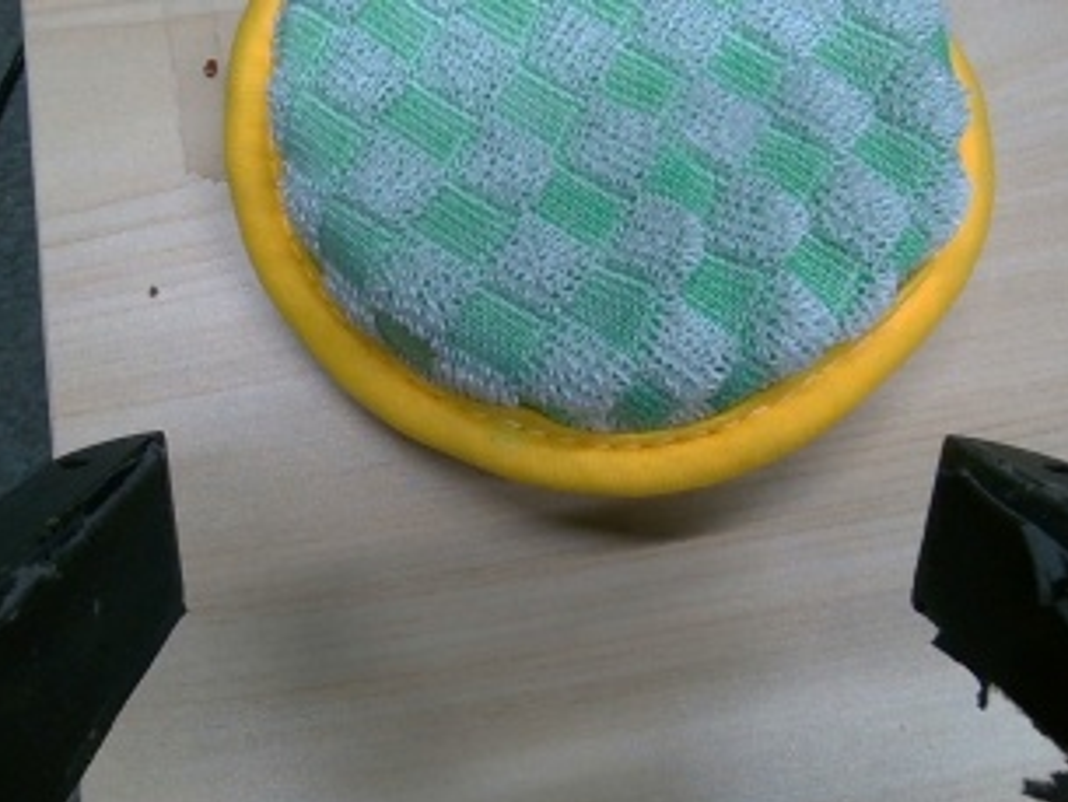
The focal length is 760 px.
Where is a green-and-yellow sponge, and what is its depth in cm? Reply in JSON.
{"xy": [621, 211], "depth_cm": 10.5}
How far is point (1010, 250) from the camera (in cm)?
13.5
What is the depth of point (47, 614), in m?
0.065
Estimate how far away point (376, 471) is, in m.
0.127
